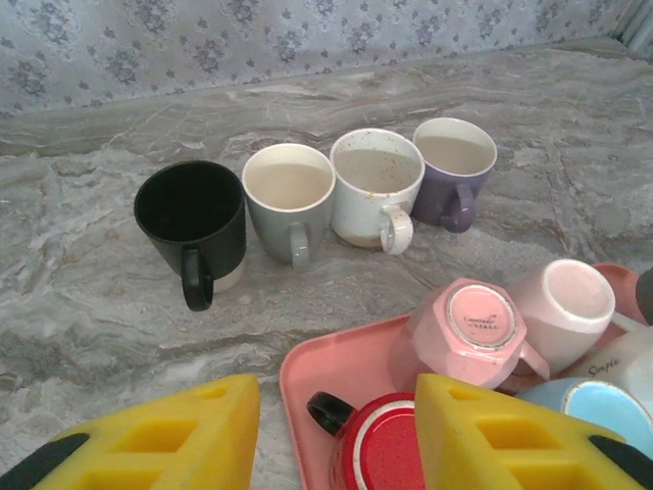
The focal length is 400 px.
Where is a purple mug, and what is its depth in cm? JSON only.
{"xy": [459, 152], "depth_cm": 43.5}
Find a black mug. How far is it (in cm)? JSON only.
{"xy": [189, 206], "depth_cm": 36.6}
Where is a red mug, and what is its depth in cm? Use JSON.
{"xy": [378, 449], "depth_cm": 23.9}
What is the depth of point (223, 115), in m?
0.55
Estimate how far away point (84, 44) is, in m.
0.51
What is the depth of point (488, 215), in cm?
46.4
